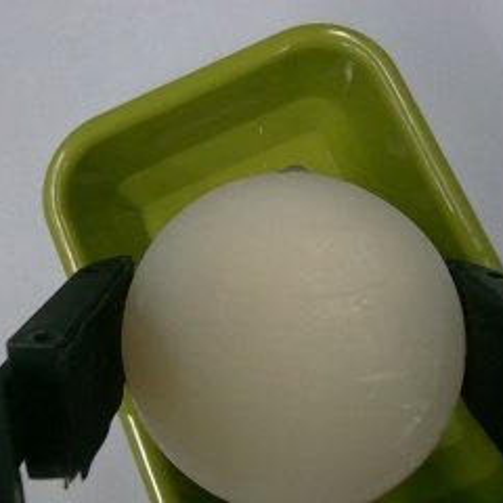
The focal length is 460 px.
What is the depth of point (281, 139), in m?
0.132
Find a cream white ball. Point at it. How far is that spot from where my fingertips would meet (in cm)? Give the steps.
Where the fingertips would meet: at (276, 277), depth ≈ 11.2 cm
Cream white ball: at (294, 317), depth ≈ 7.1 cm
Forward = object depth − fingertip depth = 7.1 − 11.2 = -4.1 cm
Right of the fingertips ≈ 0.0 cm
Down from the fingertips ≈ 0.4 cm
Distance = √(forward² + right² + down²) = √((-4.1)² + 0.0² + 0.4²) = 4.1 cm
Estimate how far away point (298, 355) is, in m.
0.071
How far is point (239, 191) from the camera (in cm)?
8.0
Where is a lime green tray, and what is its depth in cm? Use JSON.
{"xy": [304, 101], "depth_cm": 12.7}
